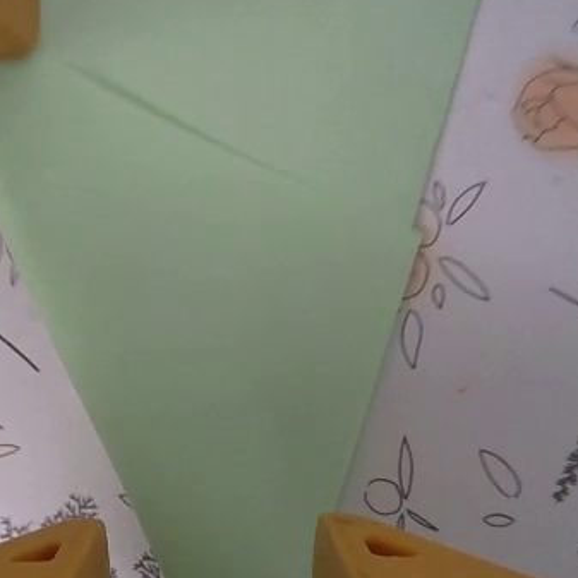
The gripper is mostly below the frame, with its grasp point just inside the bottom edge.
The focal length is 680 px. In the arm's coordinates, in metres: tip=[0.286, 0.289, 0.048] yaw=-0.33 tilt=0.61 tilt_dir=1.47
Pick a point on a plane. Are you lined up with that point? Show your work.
Plane: at (240, 187)
Spot straight below the gripper: (238, 512)
Gap right in the image ≈ 0.001 m
Gap up in the image ≈ 0.062 m
Image right, in the arm's axes = (cos(yaw), sin(yaw)) = (cos(-0.33), sin(-0.33)) = (0.946, -0.324)
Image up, in the arm's axes = (-sin(yaw), cos(yaw)) = (0.324, 0.946)
Move = gap right × image right + gap up × image up = 0.001 × (0.946, -0.324) + 0.062 × (0.324, 0.946) = (0.021, 0.058) m
Target = tip + move = (0.286, 0.289) + (0.021, 0.058) = (0.307, 0.347) m
Distance to move = √(0.021² + 0.058²) = 0.062 m
Lined up (within 0.02 m)? 0.062 ≥ 0.02, so no
